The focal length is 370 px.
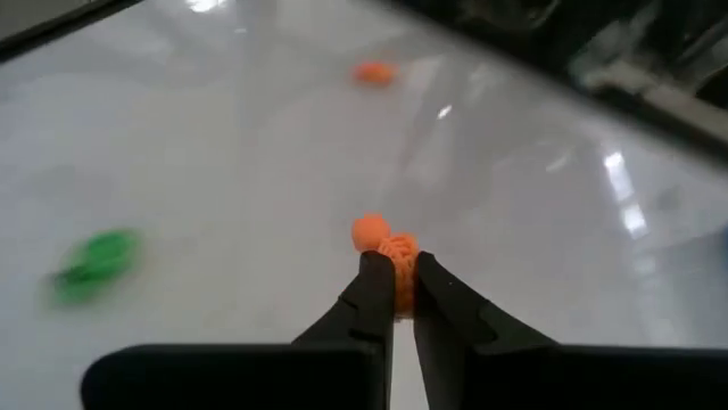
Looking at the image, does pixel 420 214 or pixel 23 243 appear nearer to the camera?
pixel 23 243

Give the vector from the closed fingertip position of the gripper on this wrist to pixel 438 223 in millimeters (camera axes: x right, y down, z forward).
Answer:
(35, -8, 119)

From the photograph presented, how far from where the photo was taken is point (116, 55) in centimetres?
22.9

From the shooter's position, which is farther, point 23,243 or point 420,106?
point 420,106

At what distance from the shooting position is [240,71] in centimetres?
25.9

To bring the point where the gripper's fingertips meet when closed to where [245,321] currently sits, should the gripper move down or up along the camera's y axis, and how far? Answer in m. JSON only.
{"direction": "down", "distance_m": 0.030}

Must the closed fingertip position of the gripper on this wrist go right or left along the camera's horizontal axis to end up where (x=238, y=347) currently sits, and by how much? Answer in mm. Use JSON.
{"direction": "left", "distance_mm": 23}

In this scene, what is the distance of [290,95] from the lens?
26.1 centimetres

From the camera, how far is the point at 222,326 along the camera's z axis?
15.2cm

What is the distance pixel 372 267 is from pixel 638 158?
38.1 centimetres

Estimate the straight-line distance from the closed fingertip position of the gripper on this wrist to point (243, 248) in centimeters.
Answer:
9.7

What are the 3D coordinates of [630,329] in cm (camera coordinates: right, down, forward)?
(16.1, 7.5, 22.3)

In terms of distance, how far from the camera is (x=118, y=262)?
0.508 feet

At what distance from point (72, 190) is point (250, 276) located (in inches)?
3.56

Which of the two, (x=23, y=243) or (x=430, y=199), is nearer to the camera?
(x=23, y=243)

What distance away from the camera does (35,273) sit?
142 millimetres

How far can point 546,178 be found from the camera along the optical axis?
0.958 ft

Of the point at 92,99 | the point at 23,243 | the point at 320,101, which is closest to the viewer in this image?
the point at 23,243

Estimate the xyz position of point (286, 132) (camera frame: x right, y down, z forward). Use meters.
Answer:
(-0.050, -0.047, 0.237)

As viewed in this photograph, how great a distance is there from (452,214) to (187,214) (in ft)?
0.502

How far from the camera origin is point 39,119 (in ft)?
0.607

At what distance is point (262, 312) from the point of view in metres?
0.161

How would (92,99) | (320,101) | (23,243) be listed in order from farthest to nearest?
(320,101) → (92,99) → (23,243)

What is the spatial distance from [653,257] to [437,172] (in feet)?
0.584

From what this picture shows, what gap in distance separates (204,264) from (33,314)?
6.0 centimetres

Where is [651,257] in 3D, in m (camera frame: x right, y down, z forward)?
(0.213, 0.038, 0.274)

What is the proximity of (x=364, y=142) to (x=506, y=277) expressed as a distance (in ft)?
0.408
